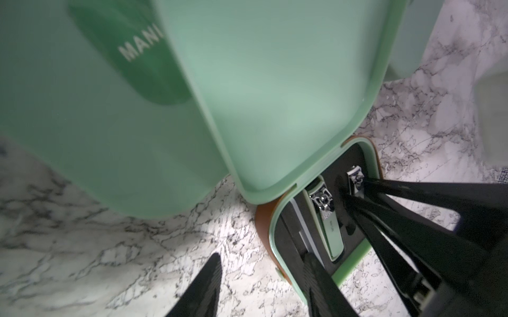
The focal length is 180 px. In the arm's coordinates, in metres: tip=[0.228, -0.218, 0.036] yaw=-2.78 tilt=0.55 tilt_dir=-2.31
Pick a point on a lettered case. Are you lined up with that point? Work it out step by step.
Lettered case: pixel (82, 137)
Spot straight below the gripper: (240, 234)
Error right in the picture ≈ -0.060 m
Error up in the picture ≈ 0.065 m
Picture right, in the arm's axes = (cos(yaw), sin(yaw)) = (cos(-2.78), sin(-2.78)) = (-0.935, -0.354)
Picture up, in the arm's axes = (-sin(yaw), cos(yaw)) = (0.354, -0.935)
Move = error right · picture right + error up · picture up = -0.060 · (-0.935, -0.354) + 0.065 · (0.354, -0.935) = (0.079, -0.040) m
Goal = tip + move = (0.228, -0.218) + (0.079, -0.040) = (0.307, -0.258) m
Distance to move = √(0.079² + (-0.040)²) = 0.089 m
Lined up (within 0.02 m)? 0.089 ≥ 0.02, so no
